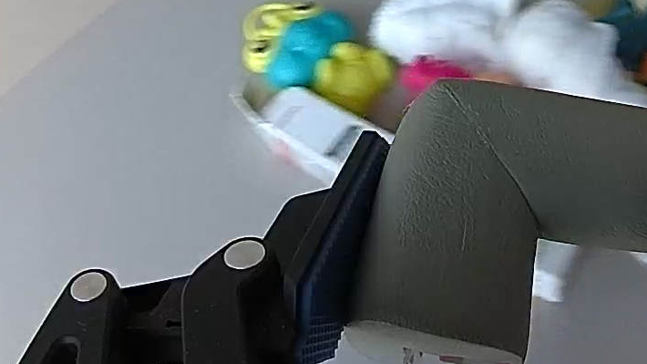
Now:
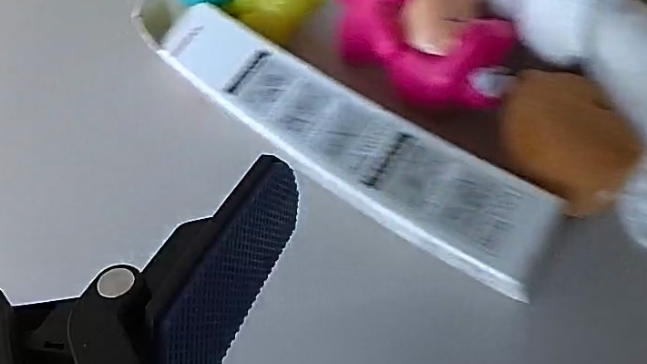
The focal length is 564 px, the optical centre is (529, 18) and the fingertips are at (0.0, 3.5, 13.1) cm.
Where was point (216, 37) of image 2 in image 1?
[314, 114]
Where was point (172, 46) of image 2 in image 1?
[275, 121]
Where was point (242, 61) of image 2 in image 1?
[338, 132]
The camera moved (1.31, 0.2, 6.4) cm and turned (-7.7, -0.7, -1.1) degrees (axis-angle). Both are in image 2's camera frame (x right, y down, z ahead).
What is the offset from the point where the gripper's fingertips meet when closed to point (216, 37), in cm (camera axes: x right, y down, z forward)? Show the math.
Same point in image 1: (314, 114)
Lens distortion: too large to triangulate
Estimated depth ≈ 16.3 cm
Right of the camera ≈ -10.2 cm
Down from the camera ≈ 0.6 cm
Offset = (right, down, depth) − fingertips = (-10.2, 0.6, 16.3) − (0.0, 3.5, 13.1) = (-10.2, -2.9, 3.2) cm
Would the fingertips close on that exact spot? no
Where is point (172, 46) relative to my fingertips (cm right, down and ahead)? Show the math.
Same point in image 1: (275, 121)
Lens distortion: too large to triangulate
Estimated depth ≈ 16.1 cm
Right of the camera ≈ -11.9 cm
Down from the camera ≈ 1.0 cm
Offset = (right, down, depth) − fingertips = (-11.9, 1.0, 16.1) − (0.0, 3.5, 13.1) = (-11.9, -2.5, 3.0) cm
Would the fingertips close on that exact spot? no
